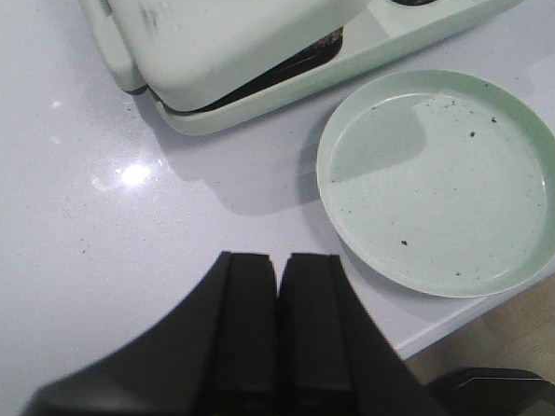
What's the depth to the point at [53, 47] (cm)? about 41.3 cm
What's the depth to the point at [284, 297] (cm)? about 10.0 cm
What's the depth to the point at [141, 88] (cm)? about 31.5 cm
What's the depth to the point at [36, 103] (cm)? about 39.0 cm
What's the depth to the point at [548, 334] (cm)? about 107.0 cm
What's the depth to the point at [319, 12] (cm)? about 27.3 cm
